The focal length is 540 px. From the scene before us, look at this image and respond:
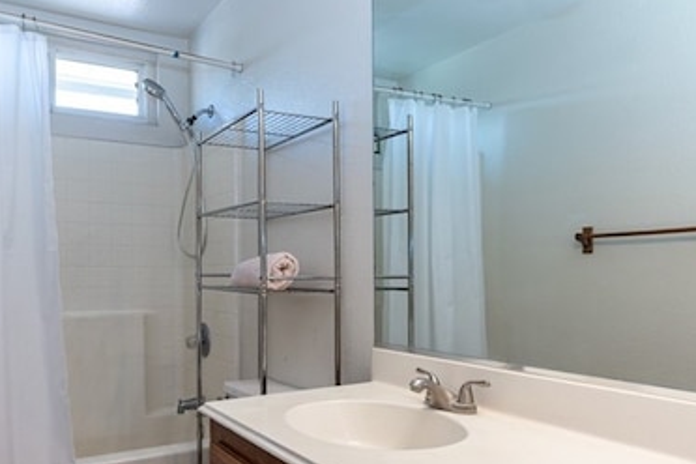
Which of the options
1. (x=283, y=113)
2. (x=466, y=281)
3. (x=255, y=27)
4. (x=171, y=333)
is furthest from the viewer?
(x=171, y=333)

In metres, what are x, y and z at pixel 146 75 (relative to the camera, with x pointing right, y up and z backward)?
(-1.07, 0.81, -2.80)

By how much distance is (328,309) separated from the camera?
1.72 meters

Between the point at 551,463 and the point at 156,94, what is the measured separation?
7.75ft

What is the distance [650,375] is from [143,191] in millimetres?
2432

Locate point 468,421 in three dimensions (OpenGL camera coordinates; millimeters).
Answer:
(241, -386, -1080)

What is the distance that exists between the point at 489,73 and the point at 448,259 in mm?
455

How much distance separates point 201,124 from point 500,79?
1802 millimetres

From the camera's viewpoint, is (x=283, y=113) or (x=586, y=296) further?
(x=283, y=113)

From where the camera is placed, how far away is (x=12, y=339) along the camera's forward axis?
183cm

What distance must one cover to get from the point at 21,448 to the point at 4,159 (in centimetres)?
107

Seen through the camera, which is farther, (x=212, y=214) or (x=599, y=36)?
(x=212, y=214)

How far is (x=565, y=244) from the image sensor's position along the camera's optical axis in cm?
117

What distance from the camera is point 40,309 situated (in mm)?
1893

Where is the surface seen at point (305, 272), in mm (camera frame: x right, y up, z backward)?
(-150, -144, -1843)

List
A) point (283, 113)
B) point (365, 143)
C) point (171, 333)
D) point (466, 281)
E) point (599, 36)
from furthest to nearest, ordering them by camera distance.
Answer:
point (171, 333) → point (283, 113) → point (365, 143) → point (466, 281) → point (599, 36)

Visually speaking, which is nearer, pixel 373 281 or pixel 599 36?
pixel 599 36

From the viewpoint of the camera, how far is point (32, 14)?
2503 millimetres

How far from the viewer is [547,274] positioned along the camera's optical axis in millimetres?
1197

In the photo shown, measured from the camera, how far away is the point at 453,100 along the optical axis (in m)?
1.41

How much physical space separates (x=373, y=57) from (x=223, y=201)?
1138 mm

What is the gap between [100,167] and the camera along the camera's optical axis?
8.63 ft

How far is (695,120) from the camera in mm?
978
